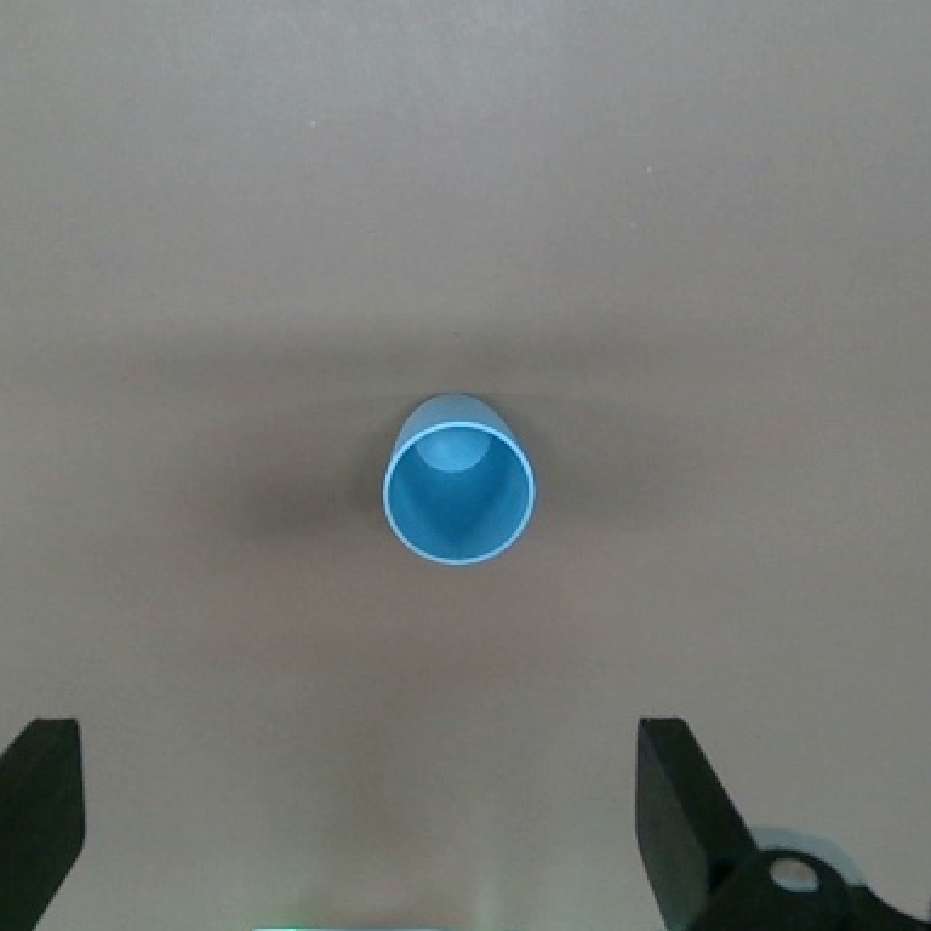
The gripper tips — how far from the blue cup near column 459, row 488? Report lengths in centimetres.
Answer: About 40.8 centimetres
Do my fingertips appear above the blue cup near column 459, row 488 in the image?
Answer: No
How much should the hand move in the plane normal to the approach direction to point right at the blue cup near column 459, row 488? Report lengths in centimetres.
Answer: Right: 3.2 centimetres, then down: 3.7 centimetres
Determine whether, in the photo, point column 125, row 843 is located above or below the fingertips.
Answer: Below
